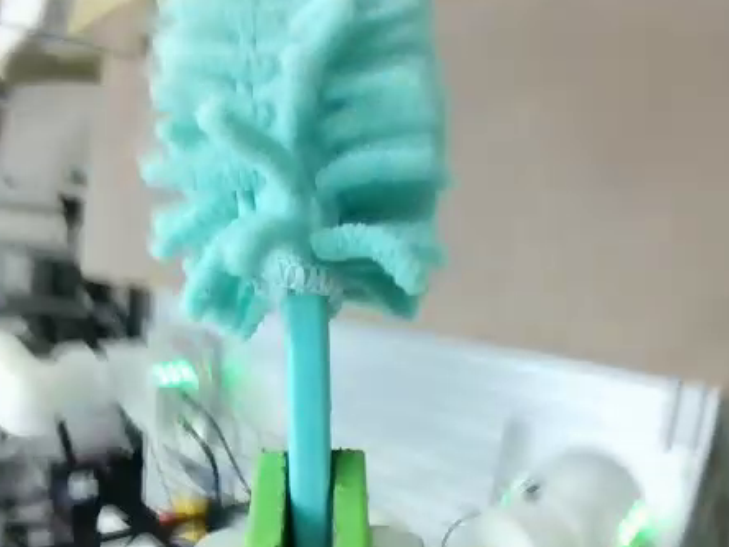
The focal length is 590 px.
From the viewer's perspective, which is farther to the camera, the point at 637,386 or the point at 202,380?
the point at 202,380

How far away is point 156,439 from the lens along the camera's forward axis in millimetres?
1045

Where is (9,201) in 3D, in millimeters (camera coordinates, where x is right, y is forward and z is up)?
(-1975, 2894, 450)

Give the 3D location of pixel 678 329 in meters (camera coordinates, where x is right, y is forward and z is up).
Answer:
(0.261, 0.441, -0.040)

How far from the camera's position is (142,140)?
1005mm

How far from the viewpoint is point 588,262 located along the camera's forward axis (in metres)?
0.498

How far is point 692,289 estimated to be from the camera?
43.7 cm

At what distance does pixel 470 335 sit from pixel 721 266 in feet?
0.814

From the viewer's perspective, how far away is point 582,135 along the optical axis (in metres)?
0.508

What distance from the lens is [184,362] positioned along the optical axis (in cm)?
105.6

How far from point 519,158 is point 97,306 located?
230.9cm

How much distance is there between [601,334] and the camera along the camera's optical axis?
0.485m

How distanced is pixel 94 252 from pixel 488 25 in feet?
2.866

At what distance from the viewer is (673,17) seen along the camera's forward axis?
45.0 centimetres

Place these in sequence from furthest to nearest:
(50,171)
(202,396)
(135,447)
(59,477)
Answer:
(50,171) → (135,447) → (59,477) → (202,396)

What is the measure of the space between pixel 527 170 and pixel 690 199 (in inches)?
6.19

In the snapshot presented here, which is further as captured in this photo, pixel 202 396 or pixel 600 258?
pixel 202 396

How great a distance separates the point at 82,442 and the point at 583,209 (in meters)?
2.544

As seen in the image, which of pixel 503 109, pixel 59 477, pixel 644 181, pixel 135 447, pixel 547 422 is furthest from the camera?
pixel 135 447

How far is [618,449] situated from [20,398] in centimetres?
82.2

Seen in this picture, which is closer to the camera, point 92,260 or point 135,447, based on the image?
point 92,260

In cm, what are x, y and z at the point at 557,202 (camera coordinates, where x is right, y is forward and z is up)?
(17.6, 52.0, 6.6)

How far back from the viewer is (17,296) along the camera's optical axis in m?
2.252
